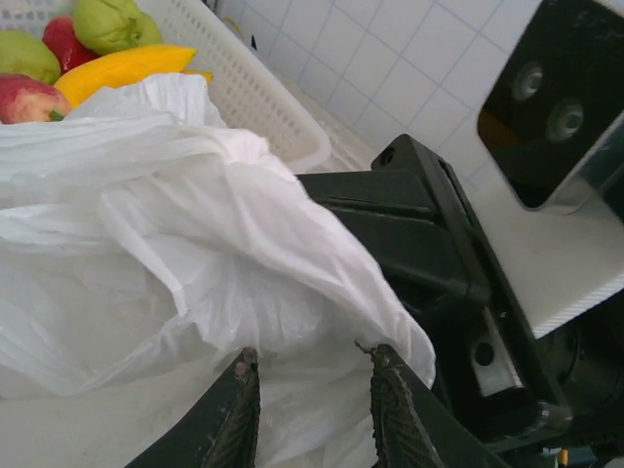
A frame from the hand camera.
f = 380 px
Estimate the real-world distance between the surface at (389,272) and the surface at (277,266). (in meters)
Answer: approximately 0.026m
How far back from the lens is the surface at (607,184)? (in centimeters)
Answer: approximately 8.2cm
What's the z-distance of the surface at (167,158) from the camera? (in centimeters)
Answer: approximately 8.5cm
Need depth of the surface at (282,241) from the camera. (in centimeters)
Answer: approximately 8.1cm
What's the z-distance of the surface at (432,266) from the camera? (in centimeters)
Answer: approximately 9.0cm
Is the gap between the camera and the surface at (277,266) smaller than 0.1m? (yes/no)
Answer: yes
